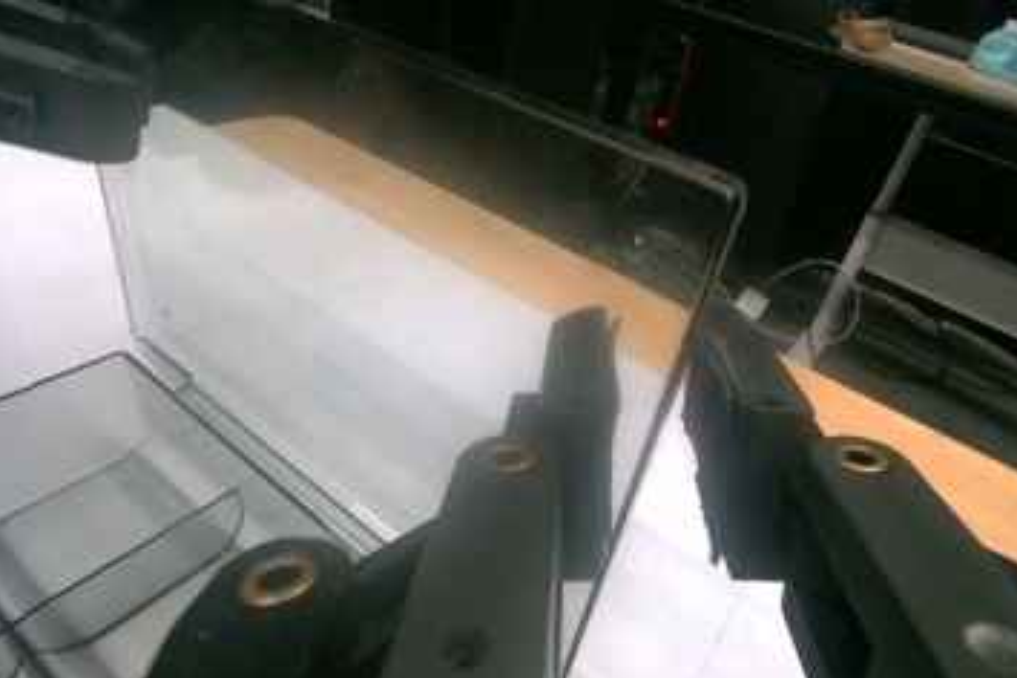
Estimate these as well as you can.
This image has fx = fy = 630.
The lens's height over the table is 19 centimeters.
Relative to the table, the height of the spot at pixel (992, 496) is 0 centimeters.
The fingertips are 12 centimeters off the table.
